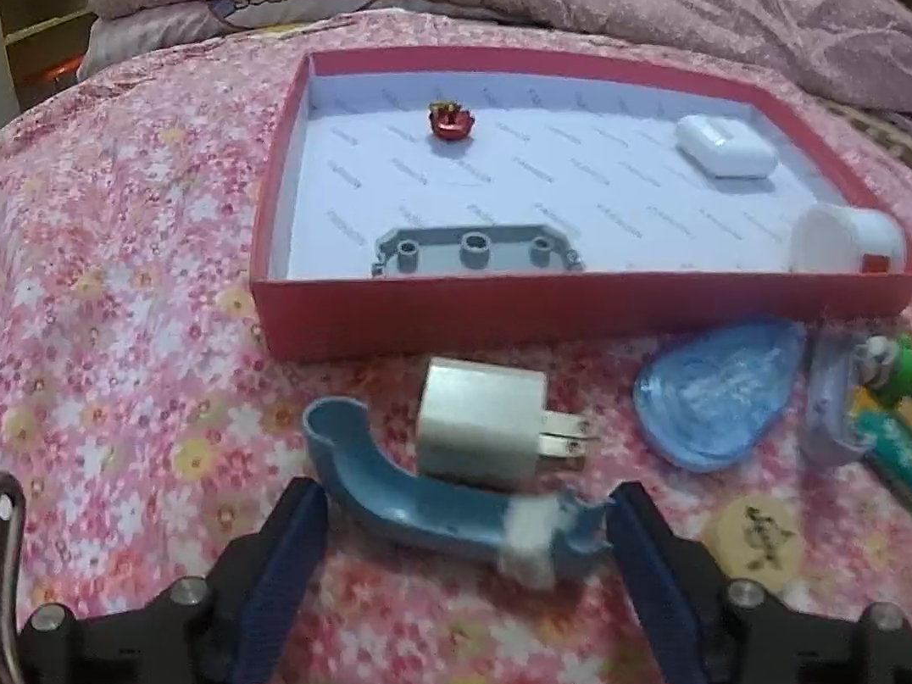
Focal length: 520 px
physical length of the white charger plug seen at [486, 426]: 4 cm.
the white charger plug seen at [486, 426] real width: 3 cm.
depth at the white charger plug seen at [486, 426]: 12 cm.
